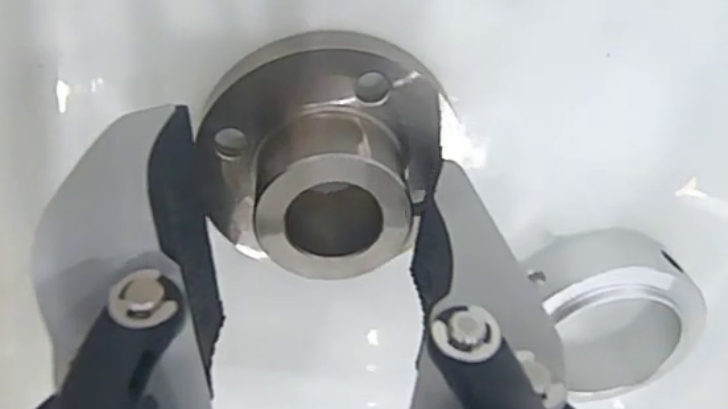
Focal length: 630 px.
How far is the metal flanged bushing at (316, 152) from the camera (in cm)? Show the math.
Real size ≈ 4.5 cm
Edges: (275, 261), (360, 36)
Size in pixels = sqrt((360 - 275)^2 + (261 - 36)^2) = 241 px
Distance from the camera = focal length * real size / size in pixels = 630 * 4.5 / 241 = 11.8 cm
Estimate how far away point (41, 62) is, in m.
0.122
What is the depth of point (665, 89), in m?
0.132
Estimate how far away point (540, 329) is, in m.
0.094
